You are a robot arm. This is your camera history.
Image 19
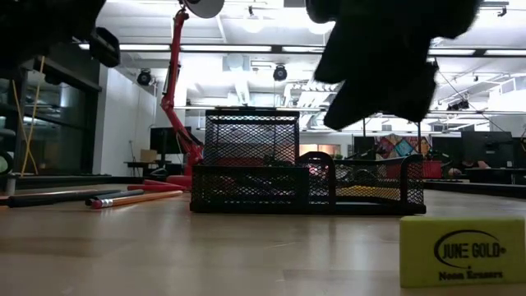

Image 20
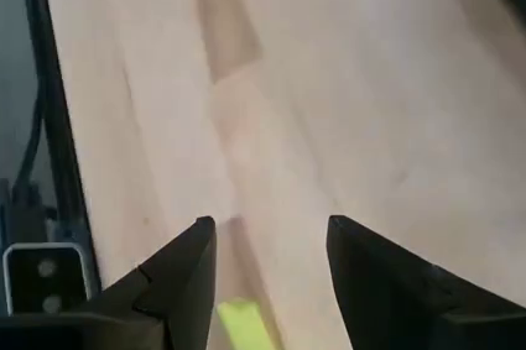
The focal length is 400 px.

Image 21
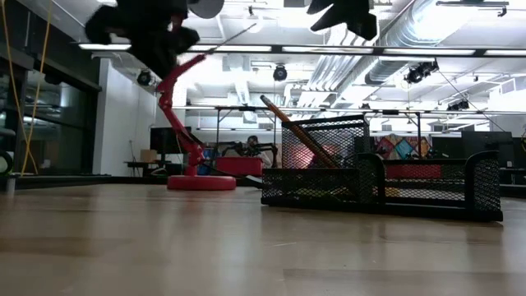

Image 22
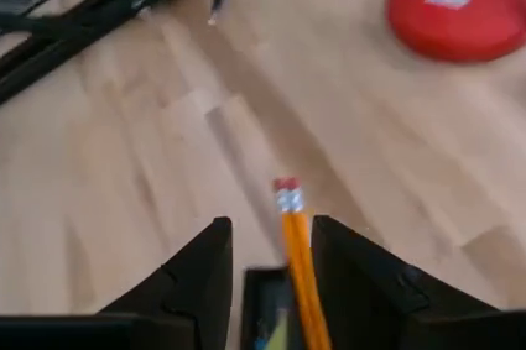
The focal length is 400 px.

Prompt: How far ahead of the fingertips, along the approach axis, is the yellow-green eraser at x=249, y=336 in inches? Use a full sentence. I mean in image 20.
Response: The approach depth from the fingertips to the yellow-green eraser at x=249, y=336 is about 1.6 inches.

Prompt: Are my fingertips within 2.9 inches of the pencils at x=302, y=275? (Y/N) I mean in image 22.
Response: N.

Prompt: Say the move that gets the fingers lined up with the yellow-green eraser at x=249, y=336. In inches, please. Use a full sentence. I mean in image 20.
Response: In the plane at right angles to the fingers, the tool must move to align with the yellow-green eraser at x=249, y=336 by 0.2 inches to the left and 3.0 inches down.

